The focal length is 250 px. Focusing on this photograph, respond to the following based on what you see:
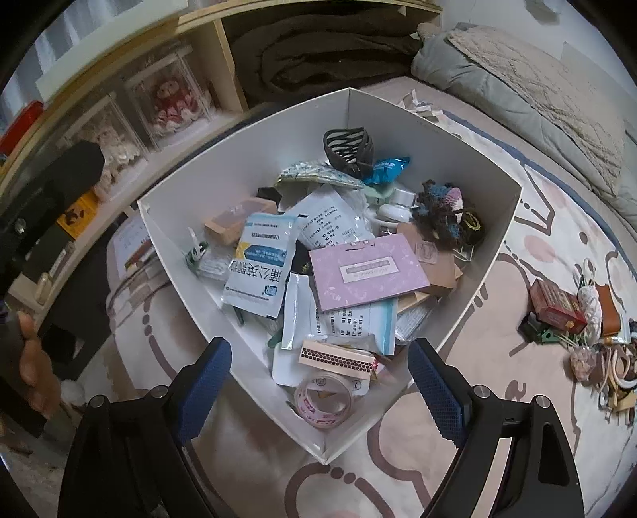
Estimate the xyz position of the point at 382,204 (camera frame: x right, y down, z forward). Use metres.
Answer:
(0.075, -0.084, 0.281)

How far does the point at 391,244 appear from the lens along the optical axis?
0.222 metres

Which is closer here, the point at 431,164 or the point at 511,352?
the point at 511,352

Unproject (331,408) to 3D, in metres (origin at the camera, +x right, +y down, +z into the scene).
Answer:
(0.009, 0.114, 0.187)

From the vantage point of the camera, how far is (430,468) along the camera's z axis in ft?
0.531

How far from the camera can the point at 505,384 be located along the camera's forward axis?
0.189m

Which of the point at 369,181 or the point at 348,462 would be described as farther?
the point at 369,181

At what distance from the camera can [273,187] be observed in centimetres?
31.1

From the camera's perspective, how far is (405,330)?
21.6 centimetres

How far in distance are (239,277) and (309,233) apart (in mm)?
81

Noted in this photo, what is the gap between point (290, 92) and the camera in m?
0.394

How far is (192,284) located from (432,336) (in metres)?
0.204

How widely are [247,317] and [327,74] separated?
50.9 cm

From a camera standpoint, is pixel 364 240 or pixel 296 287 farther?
pixel 364 240

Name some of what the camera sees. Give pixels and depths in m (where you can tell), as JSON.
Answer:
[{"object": "tape roll", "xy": [325, 403], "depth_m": 0.191}, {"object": "white cardboard box", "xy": [191, 199], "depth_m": 0.232}, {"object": "matchbox", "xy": [339, 356], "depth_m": 0.174}, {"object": "red carton", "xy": [557, 307]}, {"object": "patterned bed cover", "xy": [517, 247], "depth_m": 0.268}, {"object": "lilac card", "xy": [366, 271], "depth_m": 0.207}]

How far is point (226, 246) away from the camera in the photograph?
25.6cm

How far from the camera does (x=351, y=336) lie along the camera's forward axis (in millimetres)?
188

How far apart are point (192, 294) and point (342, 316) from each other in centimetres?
12.2
